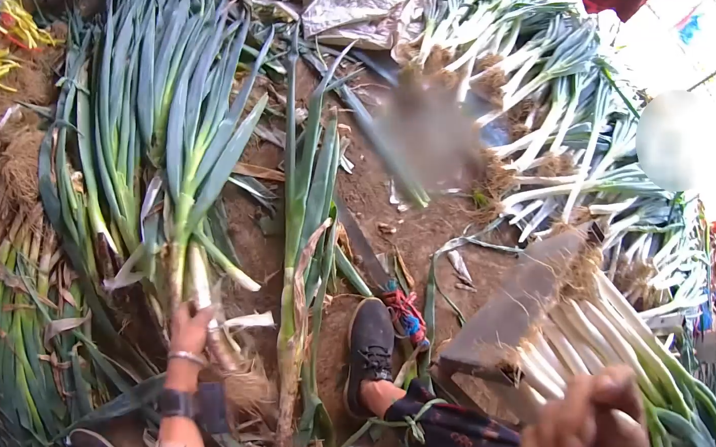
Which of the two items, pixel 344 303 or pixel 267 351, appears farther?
pixel 344 303

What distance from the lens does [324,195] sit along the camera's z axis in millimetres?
642

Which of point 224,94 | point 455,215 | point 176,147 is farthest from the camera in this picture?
point 455,215

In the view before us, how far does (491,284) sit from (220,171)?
0.656m

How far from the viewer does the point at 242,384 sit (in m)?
0.391

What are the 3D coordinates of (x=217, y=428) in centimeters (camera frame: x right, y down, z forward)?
(-18.5, 25.7, 30.4)

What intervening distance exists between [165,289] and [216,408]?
243 millimetres

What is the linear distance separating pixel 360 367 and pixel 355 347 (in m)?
0.040

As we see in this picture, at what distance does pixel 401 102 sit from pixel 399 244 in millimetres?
391

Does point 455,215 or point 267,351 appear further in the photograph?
point 455,215

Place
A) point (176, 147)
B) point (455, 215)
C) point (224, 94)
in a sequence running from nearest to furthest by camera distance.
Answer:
1. point (176, 147)
2. point (224, 94)
3. point (455, 215)

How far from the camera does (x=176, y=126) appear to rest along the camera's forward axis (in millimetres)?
542

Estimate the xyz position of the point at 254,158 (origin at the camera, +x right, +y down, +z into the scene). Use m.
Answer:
(-0.237, -0.148, 0.672)

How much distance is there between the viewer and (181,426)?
27.2 centimetres

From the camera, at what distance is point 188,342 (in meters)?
0.356

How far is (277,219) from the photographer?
63.7 centimetres

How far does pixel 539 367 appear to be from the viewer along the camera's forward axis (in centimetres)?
31.7

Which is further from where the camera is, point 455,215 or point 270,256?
point 455,215

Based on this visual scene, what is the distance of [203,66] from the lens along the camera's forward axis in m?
0.626

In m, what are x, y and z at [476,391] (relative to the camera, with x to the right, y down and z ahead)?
(0.271, 0.393, 0.614)

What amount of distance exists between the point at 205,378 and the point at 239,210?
361 millimetres

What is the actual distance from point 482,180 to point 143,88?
87.2cm

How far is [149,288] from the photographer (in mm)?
496
